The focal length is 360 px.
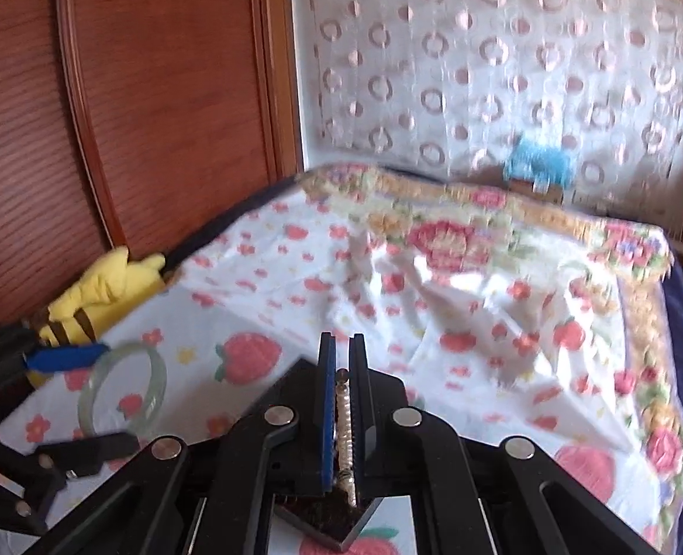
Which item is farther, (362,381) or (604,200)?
(604,200)

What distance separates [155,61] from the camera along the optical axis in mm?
753

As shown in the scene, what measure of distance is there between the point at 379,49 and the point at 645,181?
1652 millimetres

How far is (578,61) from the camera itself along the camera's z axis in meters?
1.257

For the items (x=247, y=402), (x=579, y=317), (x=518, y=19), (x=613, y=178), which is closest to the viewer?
(x=247, y=402)

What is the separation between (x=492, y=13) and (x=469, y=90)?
0.464 m

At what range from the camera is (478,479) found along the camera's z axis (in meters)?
0.067

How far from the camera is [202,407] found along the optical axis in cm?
34.3

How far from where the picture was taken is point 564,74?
52.76 inches

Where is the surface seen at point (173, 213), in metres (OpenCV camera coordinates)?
(-0.509, -0.188, 0.999)

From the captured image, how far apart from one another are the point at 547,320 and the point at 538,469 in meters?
0.750

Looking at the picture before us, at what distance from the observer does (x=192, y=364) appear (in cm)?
39.0

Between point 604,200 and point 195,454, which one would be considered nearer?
point 195,454

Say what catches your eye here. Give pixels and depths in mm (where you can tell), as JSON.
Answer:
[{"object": "box", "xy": [333, 520], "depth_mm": 206}, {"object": "wooden wardrobe", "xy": [52, 96], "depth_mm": 561}, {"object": "pearl necklace", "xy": [344, 424]}]

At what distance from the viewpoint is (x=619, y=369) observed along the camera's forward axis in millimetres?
617

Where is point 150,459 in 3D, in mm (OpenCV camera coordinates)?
(-41, 40, 63)

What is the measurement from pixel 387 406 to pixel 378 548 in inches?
9.03

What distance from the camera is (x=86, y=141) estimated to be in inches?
26.24
